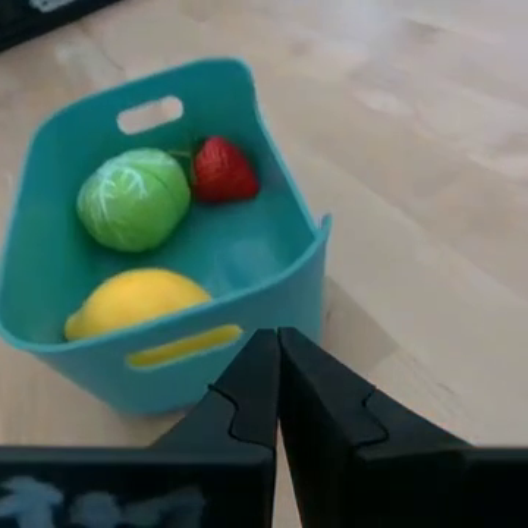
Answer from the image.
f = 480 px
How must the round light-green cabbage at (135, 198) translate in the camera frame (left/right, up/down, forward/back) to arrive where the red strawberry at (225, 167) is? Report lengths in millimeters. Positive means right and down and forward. [38, -18, 23]
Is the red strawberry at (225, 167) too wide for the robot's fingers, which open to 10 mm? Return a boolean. true
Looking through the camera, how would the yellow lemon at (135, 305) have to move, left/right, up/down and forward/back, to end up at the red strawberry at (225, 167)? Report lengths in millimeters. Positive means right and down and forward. [29, -59, 69]
